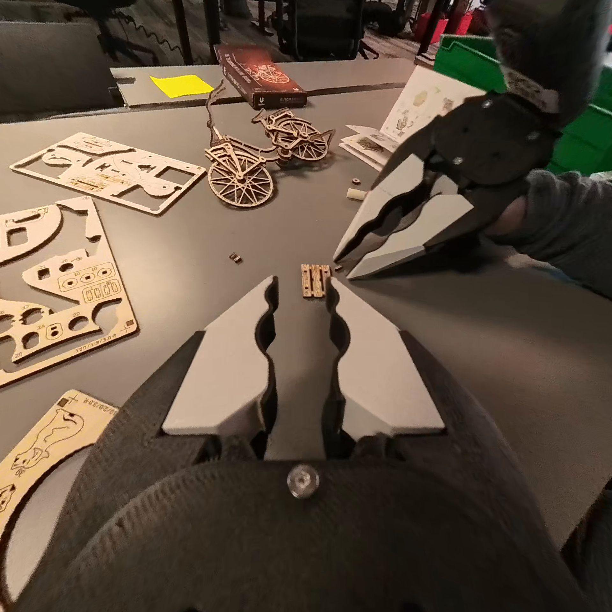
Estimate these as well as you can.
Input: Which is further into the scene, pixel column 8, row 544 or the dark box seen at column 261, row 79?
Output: the dark box seen at column 261, row 79
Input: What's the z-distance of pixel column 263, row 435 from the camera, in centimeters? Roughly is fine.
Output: 15 centimeters
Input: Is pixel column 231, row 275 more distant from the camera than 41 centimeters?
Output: no
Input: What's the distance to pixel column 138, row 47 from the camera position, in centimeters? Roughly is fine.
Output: 207 centimeters
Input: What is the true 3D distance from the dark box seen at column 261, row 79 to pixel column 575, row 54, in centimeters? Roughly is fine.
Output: 44 centimeters
